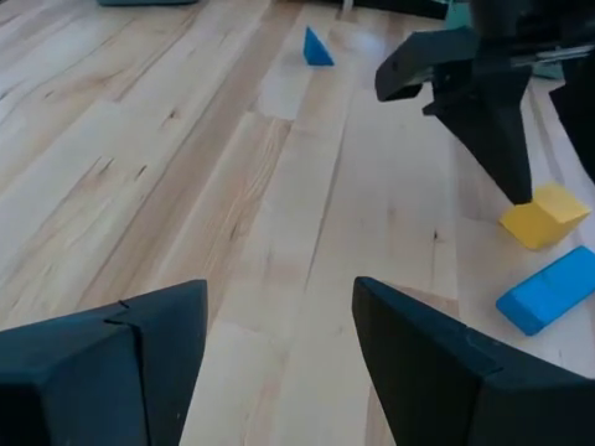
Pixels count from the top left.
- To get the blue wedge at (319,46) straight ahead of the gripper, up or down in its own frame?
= up
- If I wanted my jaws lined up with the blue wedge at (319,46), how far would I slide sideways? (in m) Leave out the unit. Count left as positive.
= -0.069
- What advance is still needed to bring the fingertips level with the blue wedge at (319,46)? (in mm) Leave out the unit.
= 362
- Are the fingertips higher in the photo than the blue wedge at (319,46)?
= no
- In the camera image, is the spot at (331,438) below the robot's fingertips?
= yes
